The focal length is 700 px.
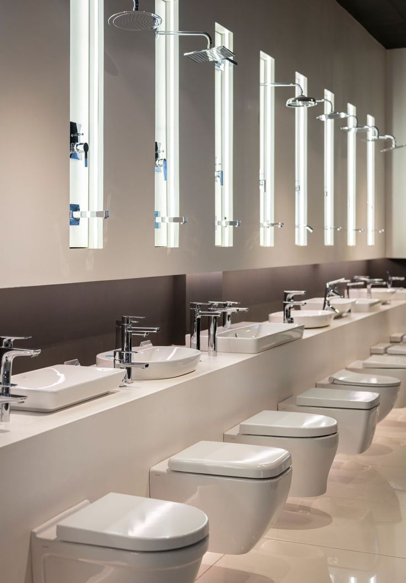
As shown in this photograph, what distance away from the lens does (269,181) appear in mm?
4281

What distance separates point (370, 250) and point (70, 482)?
15.8 feet

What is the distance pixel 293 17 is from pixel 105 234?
250 centimetres

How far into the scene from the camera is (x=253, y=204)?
13.1 ft

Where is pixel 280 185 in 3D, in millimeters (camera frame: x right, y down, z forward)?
(486, -660, 4395)

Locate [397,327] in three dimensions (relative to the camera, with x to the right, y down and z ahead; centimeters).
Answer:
(158, 29, 572)

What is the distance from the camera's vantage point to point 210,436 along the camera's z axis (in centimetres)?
280

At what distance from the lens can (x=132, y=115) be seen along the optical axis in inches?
111

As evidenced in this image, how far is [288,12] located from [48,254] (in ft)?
8.99

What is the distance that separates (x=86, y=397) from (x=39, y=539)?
1.54ft

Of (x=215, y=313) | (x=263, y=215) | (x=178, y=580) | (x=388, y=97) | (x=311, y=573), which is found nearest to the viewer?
(x=178, y=580)

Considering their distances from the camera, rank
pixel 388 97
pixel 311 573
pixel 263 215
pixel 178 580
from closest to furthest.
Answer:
pixel 178 580 < pixel 311 573 < pixel 263 215 < pixel 388 97

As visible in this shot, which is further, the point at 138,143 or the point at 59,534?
the point at 138,143

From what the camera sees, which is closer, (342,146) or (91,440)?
(91,440)

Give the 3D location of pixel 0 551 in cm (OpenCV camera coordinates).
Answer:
(-51, 65, 177)

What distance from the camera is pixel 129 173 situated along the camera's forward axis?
111 inches

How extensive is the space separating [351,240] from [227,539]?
3.99m

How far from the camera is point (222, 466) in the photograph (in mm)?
2262

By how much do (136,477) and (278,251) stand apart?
233cm

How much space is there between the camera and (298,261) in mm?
4695

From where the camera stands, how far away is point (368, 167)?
6324 mm

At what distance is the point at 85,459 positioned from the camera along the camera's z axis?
207 cm

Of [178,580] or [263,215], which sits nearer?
[178,580]
